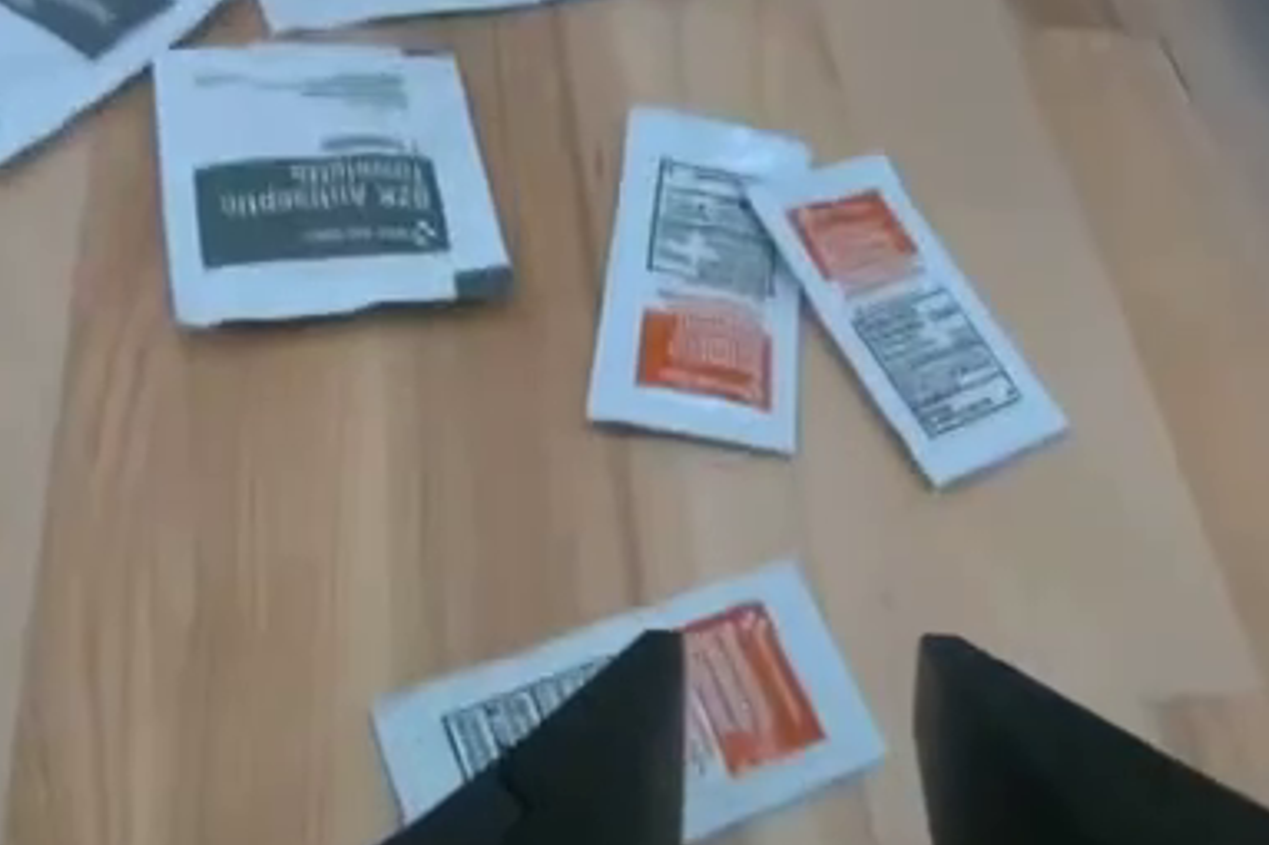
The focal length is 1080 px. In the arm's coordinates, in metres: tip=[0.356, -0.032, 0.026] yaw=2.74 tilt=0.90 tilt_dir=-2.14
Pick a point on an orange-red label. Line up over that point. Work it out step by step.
Orange-red label: pixel (753, 717)
Spot straight below the gripper: (717, 775)
Gap right in the image ≈ 0.005 m
Gap up in the image ≈ 0.008 m
Image right, in the arm's axes = (cos(yaw), sin(yaw)) = (cos(2.74), sin(2.74)) = (-0.920, 0.391)
Image up, in the arm's axes = (-sin(yaw), cos(yaw)) = (-0.391, -0.920)
Move = gap right · image right + gap up · image up = 0.005 · (-0.920, 0.391) + 0.008 · (-0.391, -0.920) = (-0.008, -0.005) m
New position = tip + move = (0.356, -0.032) + (-0.008, -0.005) = (0.348, -0.037) m
Length of the move = √((-0.008)² + (-0.005)²) = 0.009 m
Lined up before moving (within 0.02 m)? 0.009 < 0.02, so yes
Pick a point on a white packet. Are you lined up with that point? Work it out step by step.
White packet: pixel (969, 405)
Spot straight below the gripper: (717, 775)
Gap right in the image ≈ 0.043 m
Gap up in the image ≈ 0.064 m
Image right, in the arm's axes = (cos(yaw), sin(yaw)) = (cos(2.74), sin(2.74)) = (-0.920, 0.391)
Image up, in the arm's axes = (-sin(yaw), cos(yaw)) = (-0.391, -0.920)
Move = gap right · image right + gap up · image up = 0.043 · (-0.920, 0.391) + 0.064 · (-0.391, -0.920) = (-0.065, -0.042) m
New position = tip + move = (0.356, -0.032) + (-0.065, -0.042) = (0.291, -0.074) m
Length of the move = √((-0.065)² + (-0.042)²) = 0.077 m
Lined up (within 0.02 m)? 0.077 ≥ 0.02, so no
